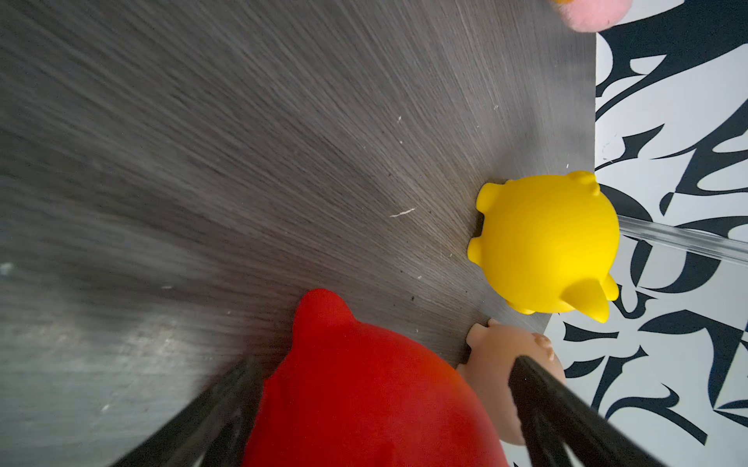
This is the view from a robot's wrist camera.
[request] From the fingertips, how far forward (along the gripper axis) is the yellow piggy bank? (Unit: m) Format: JSON
[reply] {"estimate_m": 0.103}
[request] Is the target, the yellow piggy bank, left or right of where the fingers are? Format: JSON
[reply] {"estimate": "right"}
